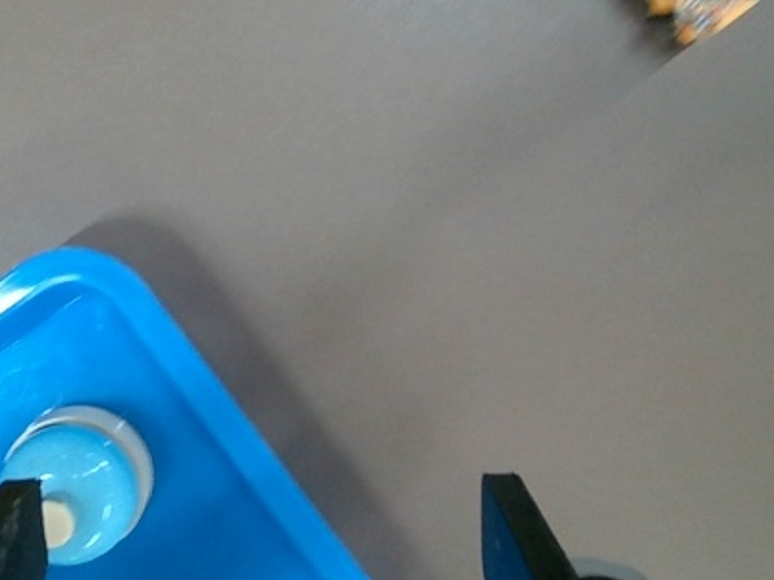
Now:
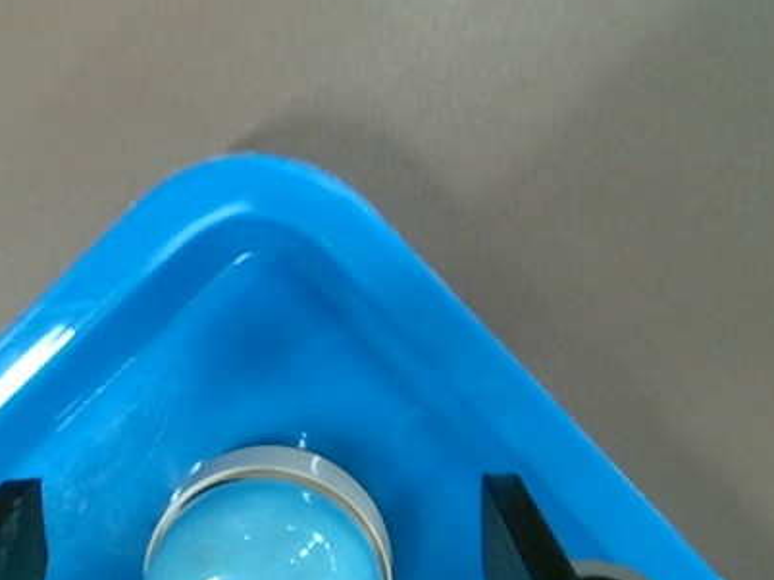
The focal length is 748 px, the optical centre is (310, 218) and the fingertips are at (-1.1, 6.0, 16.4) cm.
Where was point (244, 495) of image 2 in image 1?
[67, 433]
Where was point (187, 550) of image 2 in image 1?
[28, 459]
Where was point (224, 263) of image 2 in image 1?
[69, 299]
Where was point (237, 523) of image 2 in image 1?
[59, 448]
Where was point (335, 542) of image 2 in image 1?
[112, 466]
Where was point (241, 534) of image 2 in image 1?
[60, 454]
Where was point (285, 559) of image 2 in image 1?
[81, 472]
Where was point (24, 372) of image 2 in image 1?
out of view
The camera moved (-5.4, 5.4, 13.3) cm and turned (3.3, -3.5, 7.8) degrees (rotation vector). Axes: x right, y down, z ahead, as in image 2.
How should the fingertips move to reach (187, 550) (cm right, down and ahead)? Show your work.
Match in image 1: (28, 459)
Lens distortion: small
Corrected for the turn = (28, 459) rotated by (-3.3, 3.5, -7.8) degrees = (111, 535)
Shift in x = 111 - 187 = -76 px
Pixels from centre = 111 - 310 = -199 px
Depth = (focal length × move right - pixels from centre × move ahead) / shift = (748 × (-5.4) - (-199) × 13.3) / (-76) = (-4039.2 - (-2646.7)) / (-76) = -1392.5 / (-76) = 18.3 cm
Right of the camera = (x - centre x) × depth / focal length = (187 - 310) × 18.3 / 748 = -3.0 cm
Down from the camera = (y - centre y) × depth / focal length = (550 - 218) × 18.3 / 748 = 8.1 cm
Offset = (right, down, depth) - fingertips = (-3.0, 8.1, 18.3) - (-1.1, 6.0, 16.4) = (-1.9, 2.1, 1.9) cm
If I closed now, would that point be between the fingertips? no
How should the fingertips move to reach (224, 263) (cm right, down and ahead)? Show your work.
Match in image 1: (69, 299)
Lens distortion: small
Corrected for the turn = (69, 299) rotated by (-3.3, 3.5, -7.8) degrees = (132, 370)
Shift in y = 370 - 263 = 107 px
Pixels from centre = 370 - 218 = 152 px
Depth = (focal length × move down - pixels from centre × move ahead) / shift = (748 × 5.4 - 152 × 13.3) / 107 = (4039.2 - 2021.6) / 107 = 2017.6 / 107 = 18.9 cm
Right of the camera = (x - centre x) × depth / focal length = (224 - 310) × 18.9 / 748 = -2.2 cm
Down from the camera = (y - centre y) × depth / focal length = (263 - 218) × 18.9 / 748 = 1.1 cm
Offset = (right, down, depth) - fingertips = (-2.2, 1.1, 18.9) - (-1.1, 6.0, 16.4) = (-1.1, -4.9, 2.5) cm
If I closed now, would that point be between the fingertips? no
